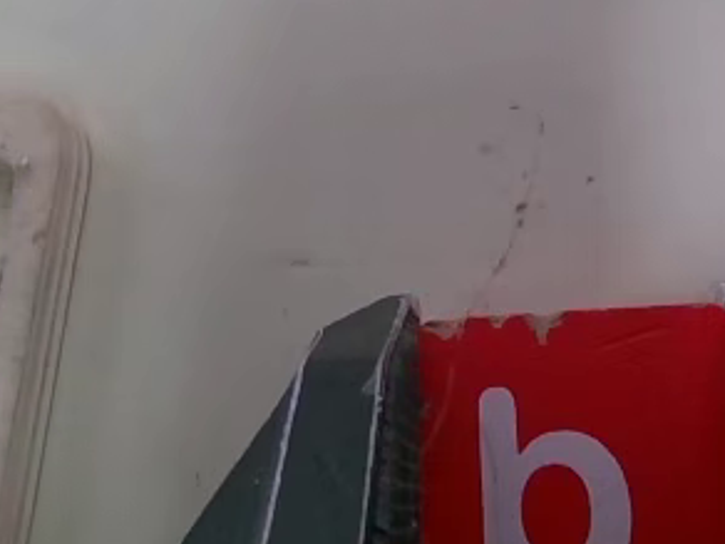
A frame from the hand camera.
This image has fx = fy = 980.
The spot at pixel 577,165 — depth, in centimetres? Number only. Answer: 10.9
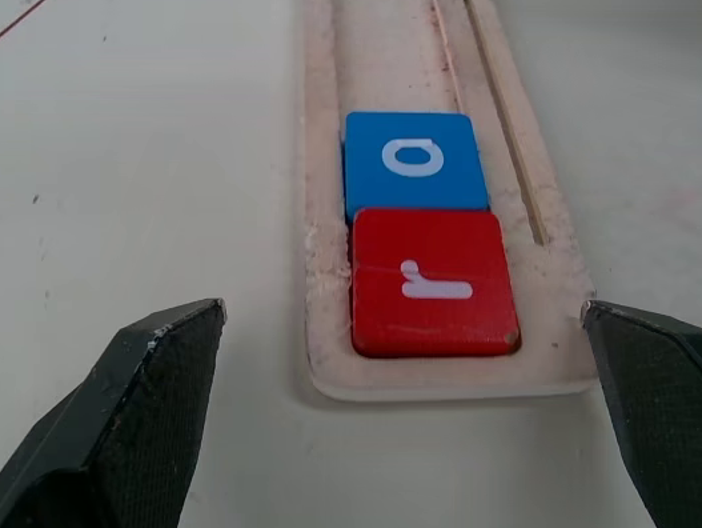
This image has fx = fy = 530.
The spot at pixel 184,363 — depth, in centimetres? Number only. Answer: 8.2
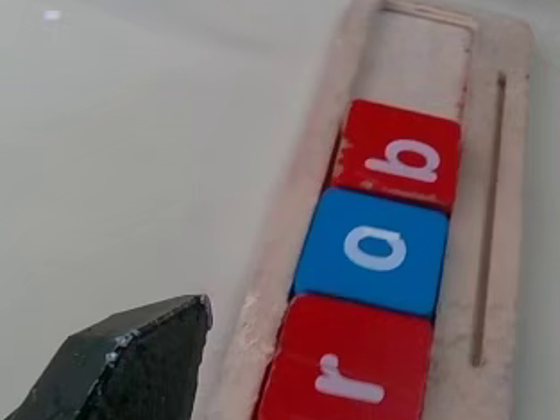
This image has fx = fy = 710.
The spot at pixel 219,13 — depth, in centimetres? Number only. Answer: 23.8
